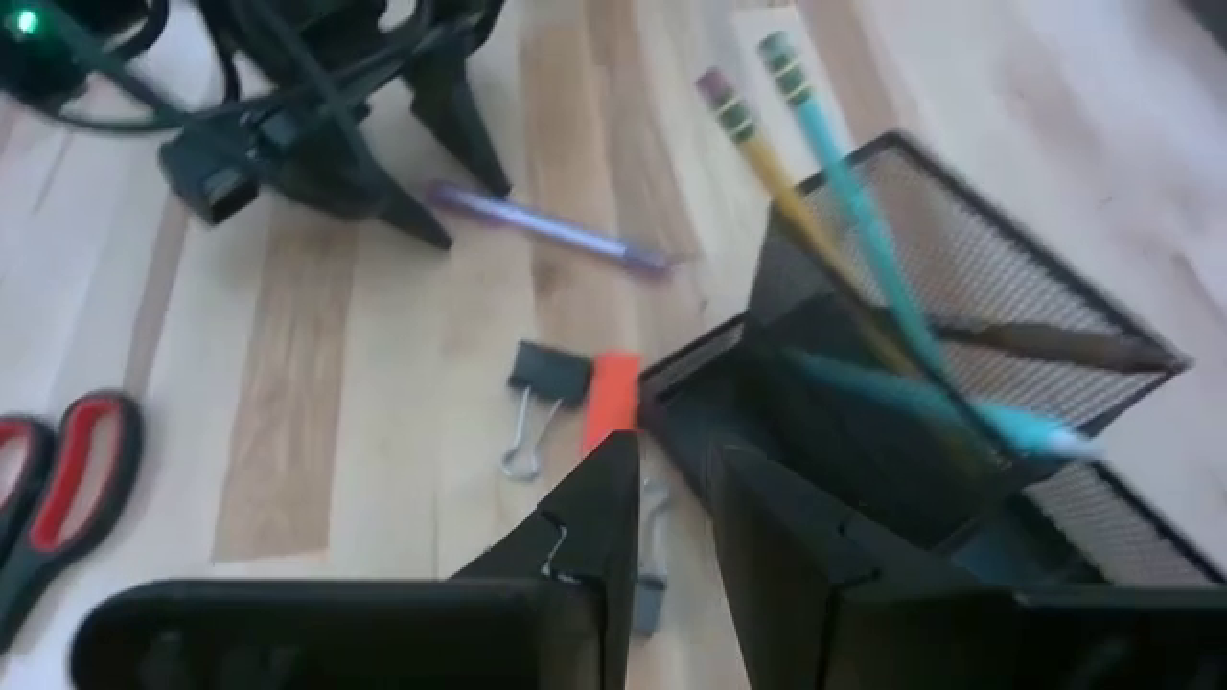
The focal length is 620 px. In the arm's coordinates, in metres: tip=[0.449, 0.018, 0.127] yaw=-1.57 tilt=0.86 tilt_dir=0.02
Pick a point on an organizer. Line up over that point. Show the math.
Organizer: at (1063, 528)
Going straight down, the gripper lands at: (655, 572)
Offset right in the image ~ 0.151 m
Offset up in the image ~ 0.015 m
Image right, in the arm's axes = (cos(yaw), sin(yaw)) = (cos(-1.57), sin(-1.57)) = (0.001, -1.000)
Image up, in the arm's axes = (-sin(yaw), cos(yaw)) = (1.000, 0.001)
Move = offset right * image right + offset up * image up = 0.151 * (0.001, -1.000) + 0.015 * (1.000, 0.001) = (0.015, -0.151) m
Target = tip + move = (0.449, 0.018) + (0.015, -0.151) = (0.464, -0.133) m
Distance to move = sqrt(0.015**2 + (-0.151)**2) = 0.152 m
Already lined up (within 0.02 m)? 0.152 >= 0.02, so no
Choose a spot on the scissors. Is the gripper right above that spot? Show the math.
Scissors: at (41, 552)
Going straight down, the gripper lands at: (655, 572)
Offset right in the image ~ -0.235 m
Offset up in the image ~ 0.008 m
Image right, in the arm's axes = (cos(yaw), sin(yaw)) = (cos(-1.57), sin(-1.57)) = (0.001, -1.000)
Image up, in the arm's axes = (-sin(yaw), cos(yaw)) = (1.000, 0.001)
Move = offset right * image right + offset up * image up = -0.235 * (0.001, -1.000) + 0.008 * (1.000, 0.001) = (0.008, 0.235) m
Target = tip + move = (0.449, 0.018) + (0.008, 0.235) = (0.457, 0.253) m
Distance to move = sqrt(0.008**2 + 0.235**2) = 0.235 m
Lined up (within 0.02 m)? 0.235 >= 0.02, so no
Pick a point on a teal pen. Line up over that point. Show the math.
Teal pen: at (836, 173)
Going straight down, the gripper lands at: (655, 572)
Offset right in the image ~ 0.055 m
Offset up in the image ~ 0.100 m
Image right, in the arm's axes = (cos(yaw), sin(yaw)) = (cos(-1.57), sin(-1.57)) = (0.001, -1.000)
Image up, in the arm's axes = (-sin(yaw), cos(yaw)) = (1.000, 0.001)
Move = offset right * image right + offset up * image up = 0.055 * (0.001, -1.000) + 0.100 * (1.000, 0.001) = (0.100, -0.055) m
Target = tip + move = (0.449, 0.018) + (0.100, -0.055) = (0.549, -0.037) m
Distance to move = sqrt(0.100**2 + (-0.055)**2) = 0.114 m
Already lined up (within 0.02 m)? 0.114 >= 0.02, so no
